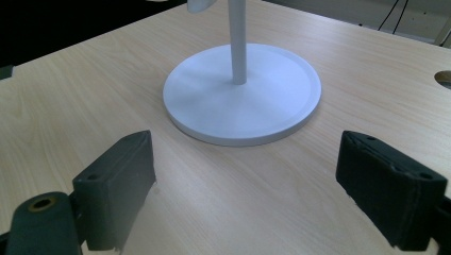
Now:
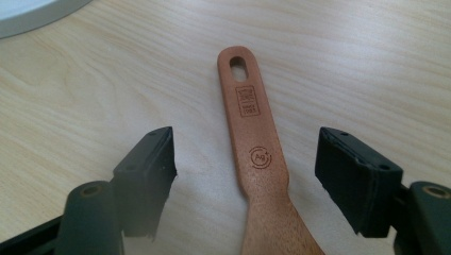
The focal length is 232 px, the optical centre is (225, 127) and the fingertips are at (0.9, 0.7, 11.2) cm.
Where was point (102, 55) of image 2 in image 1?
[321, 176]
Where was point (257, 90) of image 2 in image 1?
out of view
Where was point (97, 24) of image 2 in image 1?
[311, 149]
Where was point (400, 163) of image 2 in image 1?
out of view
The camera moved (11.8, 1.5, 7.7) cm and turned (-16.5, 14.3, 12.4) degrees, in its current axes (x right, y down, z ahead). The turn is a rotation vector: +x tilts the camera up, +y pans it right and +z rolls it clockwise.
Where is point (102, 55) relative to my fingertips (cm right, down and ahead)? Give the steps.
Same point in image 1: (321, 176)
Lens distortion: small
With the camera's turn undone = (321, 176) rotated by (16.5, -14.3, -12.4) degrees = (259, 94)
Shift in x = 259 - 102 = 157 px
Pixels from centre = 259 - 225 = 34 px
Depth = (focal length * move right - pixels from centre * move ahead) / shift = (232 * 11.8 - 34 * 7.7) / 157 = (2737.6 - 261.8) / 157 = 2475.8 / 157 = 15.8 cm
Right of the camera = (x - centre x) * depth / focal length = (102 - 225) * 15.8 / 232 = -8.4 cm
Down from the camera = (y - centre y) * depth / focal length = (55 - 127) * 15.8 / 232 = -4.9 cm
From the fingertips = (right, down, depth) - fingertips = (-8.4, -4.9, 15.8) - (0.9, 0.7, 11.2) = (-9.3, -5.6, 4.6) cm
Between the fingers? no
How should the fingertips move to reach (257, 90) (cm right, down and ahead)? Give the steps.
Same point in image 1: out of view, so can't triangulate
Depth ≈ 13.2 cm
Right of the camera = (x - centre x) * depth / focal length = (257 - 225) * 13.2 / 232 = 1.8 cm
Down from the camera = (y - centre y) * depth / focal length = (90 - 127) * 13.2 / 232 = -2.1 cm
From the fingertips = (right, down, depth) - fingertips = (1.8, -2.1, 13.2) - (0.9, 0.7, 11.2) = (0.9, -2.8, 2.0) cm
Between the fingers? no
